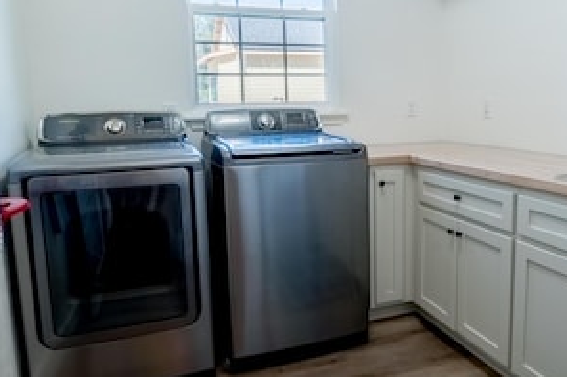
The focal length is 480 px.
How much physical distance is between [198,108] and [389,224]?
1.18 m

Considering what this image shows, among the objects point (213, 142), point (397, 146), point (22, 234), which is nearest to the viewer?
point (22, 234)

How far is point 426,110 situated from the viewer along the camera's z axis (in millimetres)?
2961

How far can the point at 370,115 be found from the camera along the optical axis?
2870 millimetres

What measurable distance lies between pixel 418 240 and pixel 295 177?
31.1 inches

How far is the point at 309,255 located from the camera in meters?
2.15

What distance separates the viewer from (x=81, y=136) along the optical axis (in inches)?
89.4

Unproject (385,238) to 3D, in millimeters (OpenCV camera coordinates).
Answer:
(536, 250, 2429)

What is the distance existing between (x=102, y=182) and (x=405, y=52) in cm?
192

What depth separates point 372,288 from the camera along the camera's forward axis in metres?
2.47

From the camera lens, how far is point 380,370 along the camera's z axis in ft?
6.91

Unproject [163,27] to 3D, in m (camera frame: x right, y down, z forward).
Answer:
(-0.59, -0.82, 2.52)

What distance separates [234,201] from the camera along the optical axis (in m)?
2.03

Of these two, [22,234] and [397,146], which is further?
[397,146]

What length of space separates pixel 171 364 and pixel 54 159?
3.02ft

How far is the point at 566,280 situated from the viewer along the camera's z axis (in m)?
1.55

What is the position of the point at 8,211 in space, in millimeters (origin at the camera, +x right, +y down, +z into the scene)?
(-731, 59, 1398)

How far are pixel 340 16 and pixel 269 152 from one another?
1172mm

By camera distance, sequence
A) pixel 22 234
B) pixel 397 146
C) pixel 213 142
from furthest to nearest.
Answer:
1. pixel 397 146
2. pixel 213 142
3. pixel 22 234

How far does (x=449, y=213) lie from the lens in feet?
7.02

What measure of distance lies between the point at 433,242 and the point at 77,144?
1699mm

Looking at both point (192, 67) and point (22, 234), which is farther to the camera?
point (192, 67)
